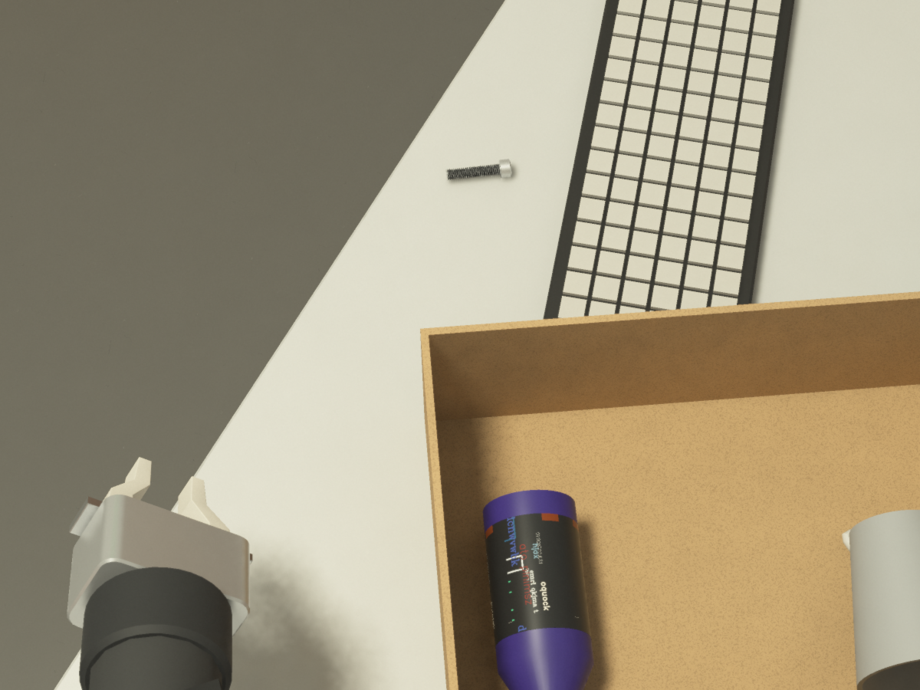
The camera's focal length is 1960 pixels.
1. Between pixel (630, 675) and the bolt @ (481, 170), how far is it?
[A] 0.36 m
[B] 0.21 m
[A]
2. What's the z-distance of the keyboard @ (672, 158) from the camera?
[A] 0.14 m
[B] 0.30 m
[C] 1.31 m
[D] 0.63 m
[C]
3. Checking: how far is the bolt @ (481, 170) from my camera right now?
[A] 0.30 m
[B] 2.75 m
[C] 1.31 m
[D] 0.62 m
[C]
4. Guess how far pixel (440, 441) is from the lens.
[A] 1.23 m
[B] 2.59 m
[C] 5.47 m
[A]
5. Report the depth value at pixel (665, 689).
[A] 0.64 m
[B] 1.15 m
[B]
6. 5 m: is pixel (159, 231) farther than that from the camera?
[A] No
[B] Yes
[A]
